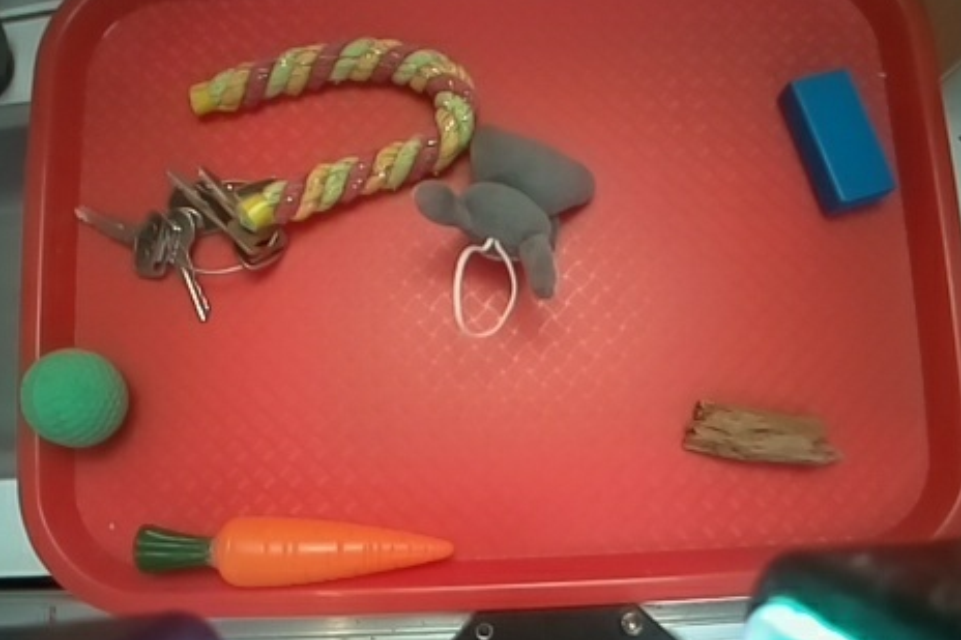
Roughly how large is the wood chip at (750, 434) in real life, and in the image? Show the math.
Actual size ≈ 6.0 cm
Edge pixels: (690, 426), (831, 446)
Size in pixels = √((831 - 690)² + (446 - 426)²) = 142 px
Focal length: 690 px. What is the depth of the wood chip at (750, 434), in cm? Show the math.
Distance from the camera = focal length × actual size / size in pixels = 690 × 6.0 / 142 = 29.2 cm
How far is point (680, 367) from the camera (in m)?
0.296
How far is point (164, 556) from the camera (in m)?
0.280
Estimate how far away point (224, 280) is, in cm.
29.7
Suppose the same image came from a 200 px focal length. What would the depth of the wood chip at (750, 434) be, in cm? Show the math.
Distance from the camera = focal length × actual size / size in pixels = 200 × 6.0 / 142 = 8.5 cm
